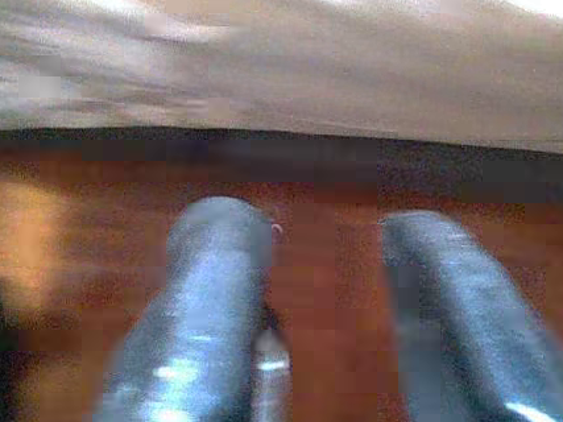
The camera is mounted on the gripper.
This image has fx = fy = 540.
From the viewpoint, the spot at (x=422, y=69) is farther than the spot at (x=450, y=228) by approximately 26.5 centimeters.
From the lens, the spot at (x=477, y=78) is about 35.9 centimeters away.
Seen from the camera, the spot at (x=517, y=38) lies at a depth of 32.7 centimeters.
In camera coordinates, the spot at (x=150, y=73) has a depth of 34.9 centimeters.
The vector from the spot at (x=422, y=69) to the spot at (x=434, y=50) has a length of 1.9 centimeters.
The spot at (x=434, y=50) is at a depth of 33.2 centimeters.
